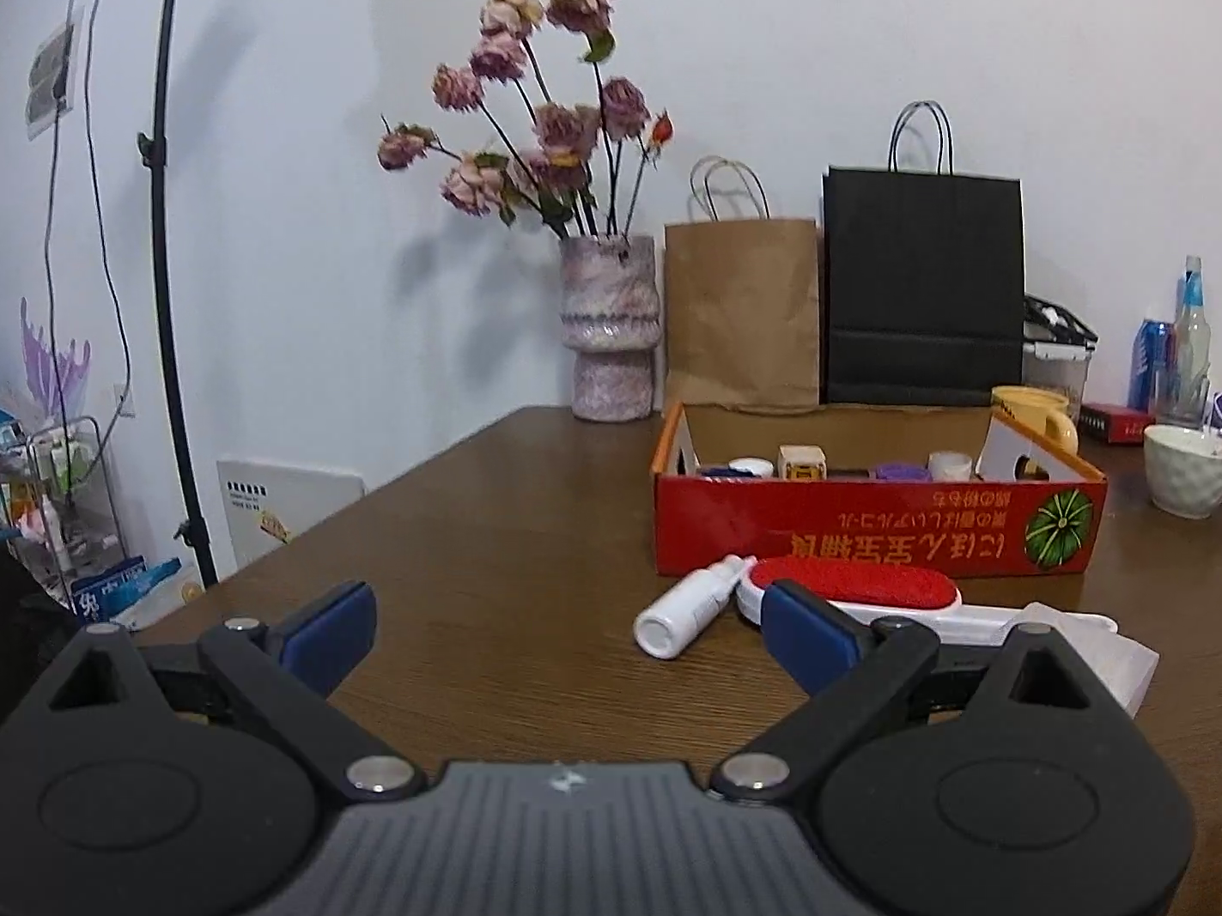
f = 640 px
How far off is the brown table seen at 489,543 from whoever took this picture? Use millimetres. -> 480mm
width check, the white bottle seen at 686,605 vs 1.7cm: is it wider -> yes
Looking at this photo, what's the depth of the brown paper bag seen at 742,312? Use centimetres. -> 79.2cm
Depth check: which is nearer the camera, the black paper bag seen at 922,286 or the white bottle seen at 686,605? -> the white bottle
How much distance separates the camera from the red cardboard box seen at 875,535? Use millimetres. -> 372mm
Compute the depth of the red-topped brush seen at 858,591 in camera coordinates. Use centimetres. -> 32.1cm
